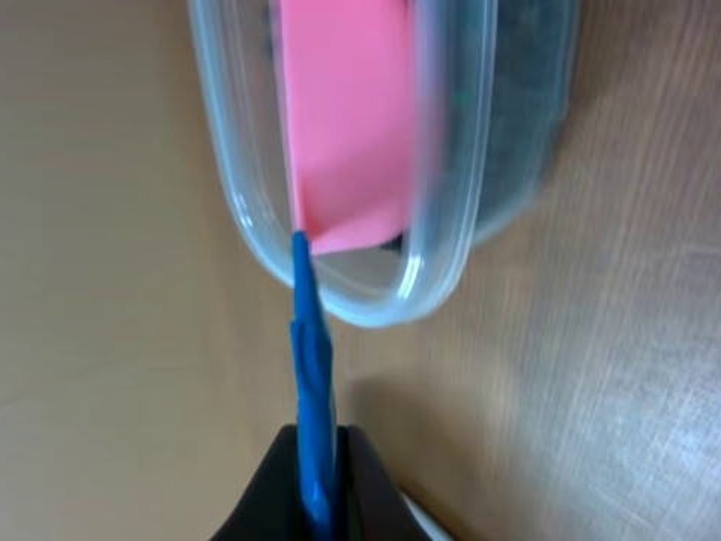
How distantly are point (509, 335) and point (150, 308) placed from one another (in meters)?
0.405

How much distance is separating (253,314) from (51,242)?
19.3cm

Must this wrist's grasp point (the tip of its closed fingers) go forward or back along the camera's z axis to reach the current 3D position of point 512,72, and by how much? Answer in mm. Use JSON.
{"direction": "forward", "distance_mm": 34}

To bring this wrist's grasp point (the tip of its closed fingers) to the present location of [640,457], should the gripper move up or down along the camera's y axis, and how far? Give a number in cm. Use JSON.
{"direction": "down", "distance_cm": 3.0}

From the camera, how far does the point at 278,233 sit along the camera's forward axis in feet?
0.625

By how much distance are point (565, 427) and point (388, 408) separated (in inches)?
4.86

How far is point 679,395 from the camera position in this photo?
0.512 feet

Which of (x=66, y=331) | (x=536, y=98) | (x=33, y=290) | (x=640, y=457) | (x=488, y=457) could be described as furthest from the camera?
(x=66, y=331)

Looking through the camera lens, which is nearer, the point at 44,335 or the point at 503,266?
the point at 503,266

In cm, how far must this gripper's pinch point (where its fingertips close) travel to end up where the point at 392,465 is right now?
24.3

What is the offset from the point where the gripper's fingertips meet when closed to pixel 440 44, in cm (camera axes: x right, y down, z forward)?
(2.3, -7.9, 0.1)

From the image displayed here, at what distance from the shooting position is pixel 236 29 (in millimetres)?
174

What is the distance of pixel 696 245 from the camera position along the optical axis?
0.457 feet

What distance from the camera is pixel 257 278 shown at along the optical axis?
0.407 m

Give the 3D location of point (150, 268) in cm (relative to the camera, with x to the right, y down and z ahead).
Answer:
(-21.4, -0.2, 48.2)

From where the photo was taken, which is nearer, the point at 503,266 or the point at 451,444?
the point at 503,266

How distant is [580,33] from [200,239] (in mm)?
426

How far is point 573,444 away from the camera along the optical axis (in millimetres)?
194

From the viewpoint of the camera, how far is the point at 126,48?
0.408 metres

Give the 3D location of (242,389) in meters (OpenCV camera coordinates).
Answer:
(-0.135, 0.137, 0.548)

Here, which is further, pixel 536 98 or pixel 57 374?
pixel 57 374

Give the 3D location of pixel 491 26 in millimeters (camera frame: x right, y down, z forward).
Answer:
(25, -47, 95)

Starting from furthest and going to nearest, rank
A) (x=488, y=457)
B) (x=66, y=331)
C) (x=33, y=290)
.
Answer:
(x=66, y=331) → (x=33, y=290) → (x=488, y=457)

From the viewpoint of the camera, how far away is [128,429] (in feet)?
1.717

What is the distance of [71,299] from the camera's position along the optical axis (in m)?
0.444

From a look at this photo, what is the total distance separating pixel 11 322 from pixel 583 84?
48.0 centimetres

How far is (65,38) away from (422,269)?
41.0 cm
